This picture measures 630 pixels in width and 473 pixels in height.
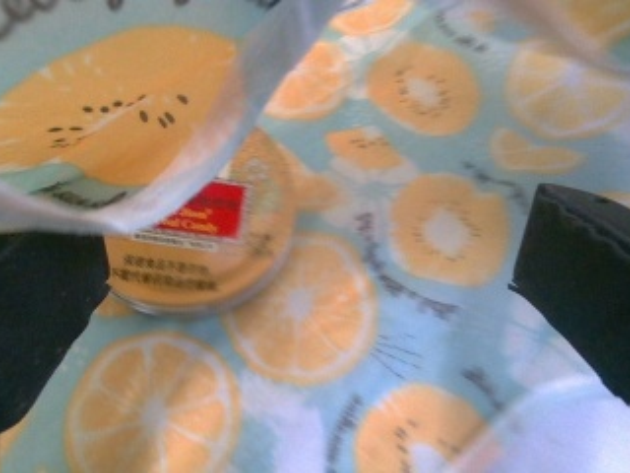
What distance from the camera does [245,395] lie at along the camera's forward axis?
0.426ft

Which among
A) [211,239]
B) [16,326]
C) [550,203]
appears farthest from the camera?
[211,239]

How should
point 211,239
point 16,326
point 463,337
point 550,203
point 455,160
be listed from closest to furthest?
1. point 16,326
2. point 550,203
3. point 211,239
4. point 463,337
5. point 455,160

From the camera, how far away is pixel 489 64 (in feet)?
0.623

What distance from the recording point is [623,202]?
169mm

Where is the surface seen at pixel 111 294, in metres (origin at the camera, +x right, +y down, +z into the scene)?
(-0.066, 0.019, 0.132)

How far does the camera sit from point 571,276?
0.257ft

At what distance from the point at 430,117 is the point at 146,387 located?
0.488 feet

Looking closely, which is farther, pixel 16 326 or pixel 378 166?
pixel 378 166

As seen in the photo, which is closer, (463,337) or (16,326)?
(16,326)

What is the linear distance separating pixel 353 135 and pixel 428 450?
116 millimetres

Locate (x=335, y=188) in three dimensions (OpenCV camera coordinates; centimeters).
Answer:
(0.8, -1.8, 16.4)

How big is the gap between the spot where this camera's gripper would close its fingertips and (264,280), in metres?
0.034

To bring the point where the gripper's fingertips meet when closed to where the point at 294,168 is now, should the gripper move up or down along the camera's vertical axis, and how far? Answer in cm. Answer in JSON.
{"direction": "up", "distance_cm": 2.2}

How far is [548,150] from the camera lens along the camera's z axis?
17.7 centimetres

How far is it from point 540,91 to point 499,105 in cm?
1.6

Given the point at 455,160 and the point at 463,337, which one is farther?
the point at 455,160

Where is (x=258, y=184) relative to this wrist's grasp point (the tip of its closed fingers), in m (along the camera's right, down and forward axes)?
(-0.014, -0.012, 0.029)

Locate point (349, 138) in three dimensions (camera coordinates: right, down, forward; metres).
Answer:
(0.014, -0.039, 0.174)

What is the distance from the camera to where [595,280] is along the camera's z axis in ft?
0.242

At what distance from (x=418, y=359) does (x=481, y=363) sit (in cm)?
2.2

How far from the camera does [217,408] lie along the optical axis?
4.99 inches

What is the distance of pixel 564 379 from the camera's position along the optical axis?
154mm

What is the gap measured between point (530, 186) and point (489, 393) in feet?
0.264

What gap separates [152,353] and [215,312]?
2.3 centimetres

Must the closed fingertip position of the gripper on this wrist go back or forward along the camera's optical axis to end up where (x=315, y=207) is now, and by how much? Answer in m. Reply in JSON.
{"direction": "forward", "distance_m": 0.052}

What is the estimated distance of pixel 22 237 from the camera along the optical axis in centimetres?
6.3
